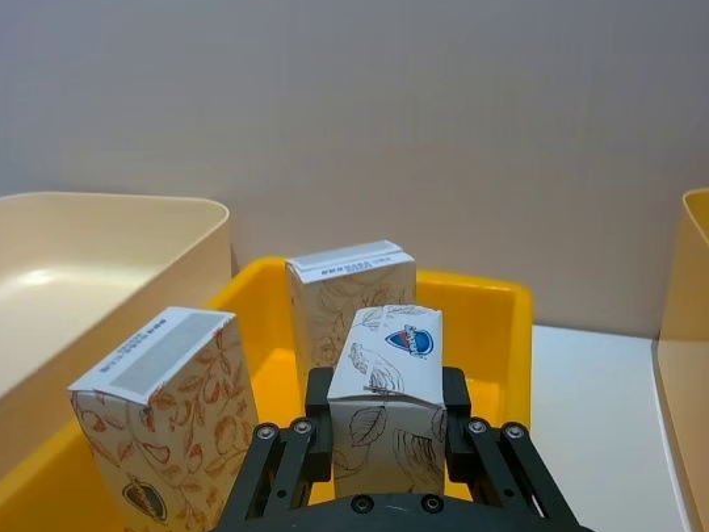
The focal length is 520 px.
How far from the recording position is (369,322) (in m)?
0.178

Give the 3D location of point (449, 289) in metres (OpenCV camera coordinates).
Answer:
(0.057, 0.014, 0.309)

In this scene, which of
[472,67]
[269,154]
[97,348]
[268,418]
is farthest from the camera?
[269,154]

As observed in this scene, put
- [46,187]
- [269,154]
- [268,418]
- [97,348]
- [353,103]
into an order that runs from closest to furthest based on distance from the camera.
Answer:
[97,348]
[268,418]
[353,103]
[269,154]
[46,187]

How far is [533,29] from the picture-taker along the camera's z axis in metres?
0.323

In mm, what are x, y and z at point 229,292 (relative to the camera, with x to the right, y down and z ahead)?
(-75, 16, 311)

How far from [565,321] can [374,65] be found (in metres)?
0.237

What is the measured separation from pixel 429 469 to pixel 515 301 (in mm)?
159

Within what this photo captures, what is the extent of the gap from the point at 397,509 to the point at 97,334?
8.02 inches

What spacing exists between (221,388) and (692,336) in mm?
232

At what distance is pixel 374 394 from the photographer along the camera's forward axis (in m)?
0.151

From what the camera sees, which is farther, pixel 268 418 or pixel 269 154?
pixel 269 154

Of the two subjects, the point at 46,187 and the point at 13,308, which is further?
the point at 46,187

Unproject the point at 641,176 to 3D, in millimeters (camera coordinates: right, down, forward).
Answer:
(189, -59, 339)

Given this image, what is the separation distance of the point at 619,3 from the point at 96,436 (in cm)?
35.1

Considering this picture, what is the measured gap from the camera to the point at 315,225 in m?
0.424

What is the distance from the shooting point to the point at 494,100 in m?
0.346

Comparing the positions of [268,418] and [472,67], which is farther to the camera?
[472,67]

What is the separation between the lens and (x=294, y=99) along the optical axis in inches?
15.14

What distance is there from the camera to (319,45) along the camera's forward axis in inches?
14.29

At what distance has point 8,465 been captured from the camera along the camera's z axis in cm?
21.5

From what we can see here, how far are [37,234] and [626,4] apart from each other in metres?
0.503

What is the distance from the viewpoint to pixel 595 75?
1.061ft
